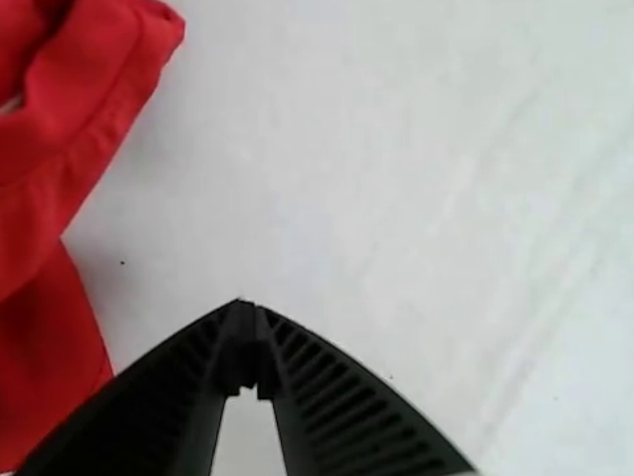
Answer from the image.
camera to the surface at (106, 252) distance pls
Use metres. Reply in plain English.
In camera coordinates, the surface at (106, 252) has a depth of 0.159 metres.
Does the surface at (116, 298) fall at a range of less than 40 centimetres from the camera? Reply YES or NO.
YES.
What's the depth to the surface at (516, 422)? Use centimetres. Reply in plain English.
Looking through the camera, the surface at (516, 422) is about 18.9 centimetres away.
